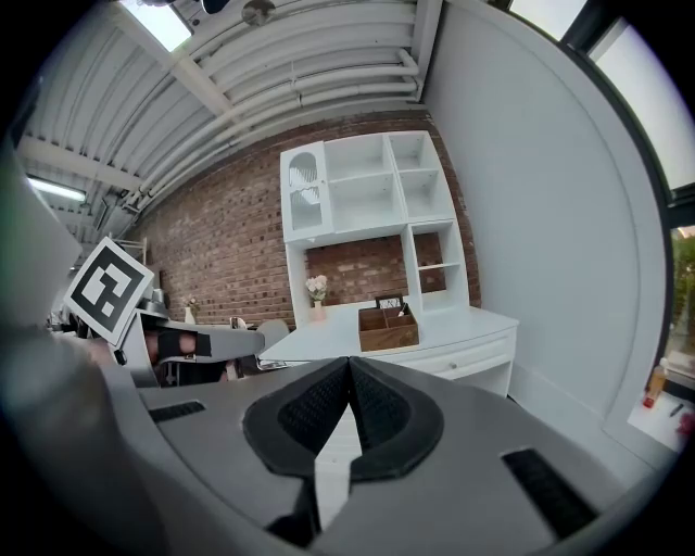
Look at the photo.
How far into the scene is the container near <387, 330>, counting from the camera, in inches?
The container near <387, 330> sits 19.9 inches from the camera.
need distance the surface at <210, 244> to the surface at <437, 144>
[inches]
The 3D distance between the surface at <210, 244> and the surface at <437, 144> comes to 93.2 inches.
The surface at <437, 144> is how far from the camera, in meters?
From where the picture was taken, the surface at <437, 144> is about 1.130 meters away.
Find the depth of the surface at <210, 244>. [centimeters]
Along the camera's viewing axis, the surface at <210, 244> is 135.2 centimeters out.
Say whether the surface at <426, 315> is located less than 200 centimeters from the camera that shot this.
yep
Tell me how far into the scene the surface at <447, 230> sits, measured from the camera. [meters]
The surface at <447, 230> sits 0.895 meters from the camera.
